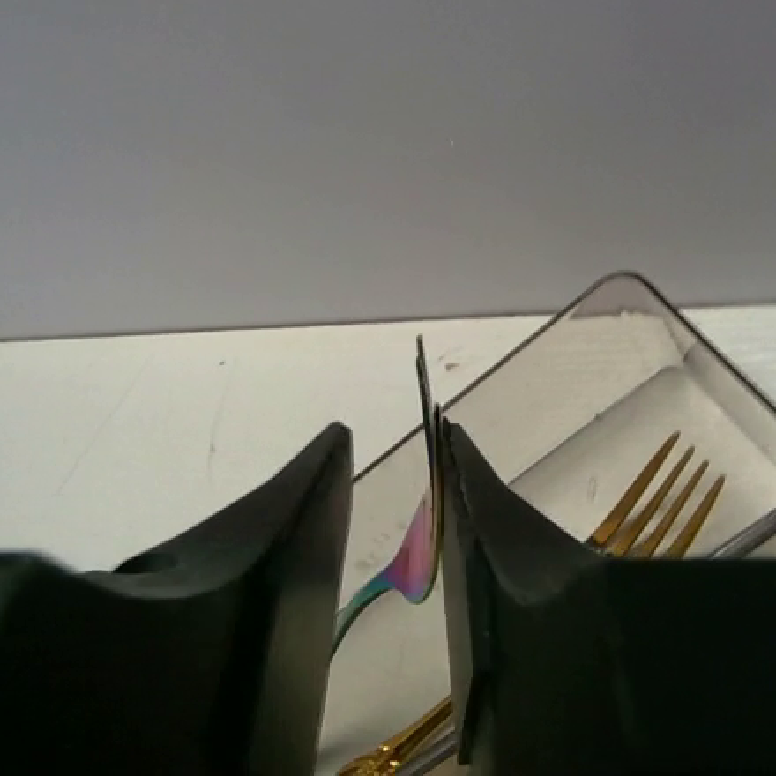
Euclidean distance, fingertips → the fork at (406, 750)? Roughly 13.2 cm
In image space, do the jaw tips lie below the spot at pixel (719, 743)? No
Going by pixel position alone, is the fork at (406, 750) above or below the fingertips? Below
